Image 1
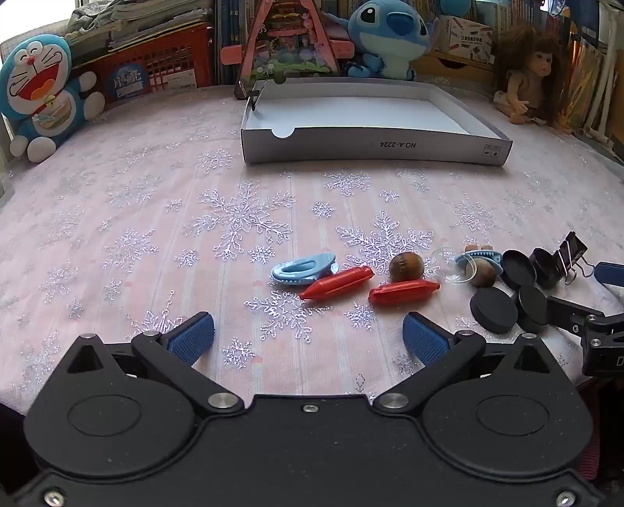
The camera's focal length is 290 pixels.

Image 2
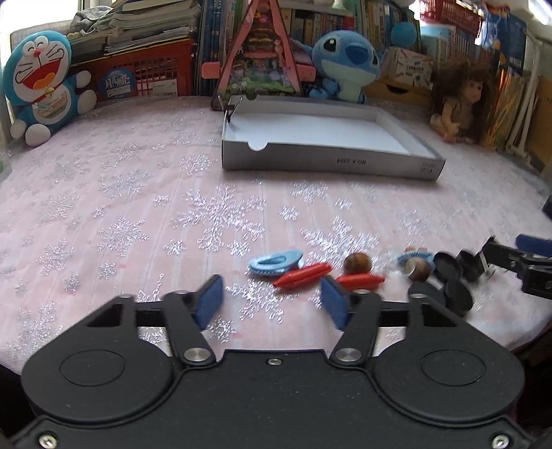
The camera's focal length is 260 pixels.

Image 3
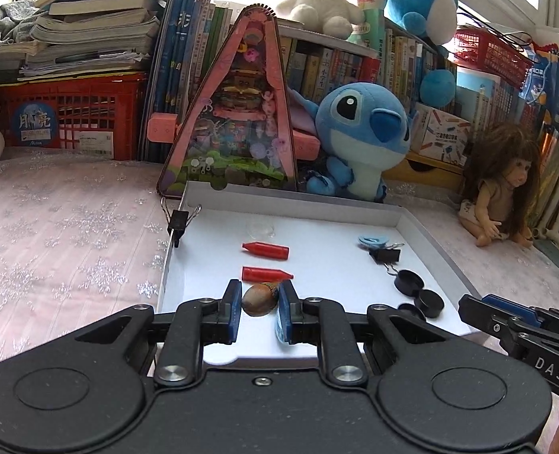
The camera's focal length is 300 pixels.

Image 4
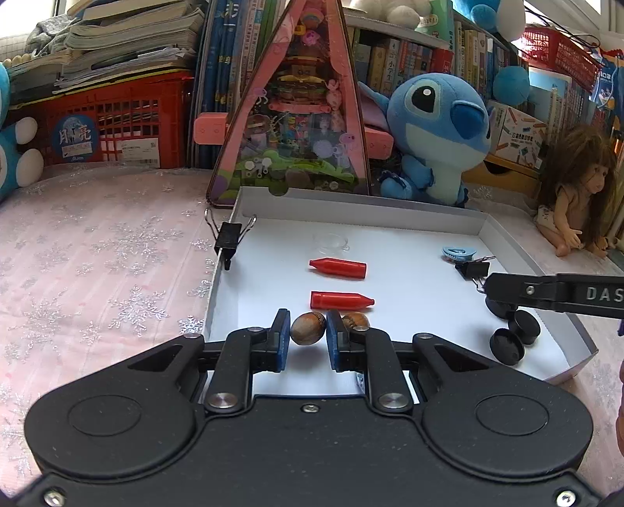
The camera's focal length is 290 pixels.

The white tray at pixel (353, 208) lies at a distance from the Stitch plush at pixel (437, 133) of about 12.9 centimeters.
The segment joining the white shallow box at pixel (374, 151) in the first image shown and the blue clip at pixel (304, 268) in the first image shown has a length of 15.5 centimeters.
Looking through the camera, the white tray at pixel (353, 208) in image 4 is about 29.9 centimeters away.
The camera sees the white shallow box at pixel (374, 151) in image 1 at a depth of 26.4 centimeters.
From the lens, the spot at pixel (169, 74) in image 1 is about 45.3 centimeters away.
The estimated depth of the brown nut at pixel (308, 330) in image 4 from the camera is 14.3 centimeters.
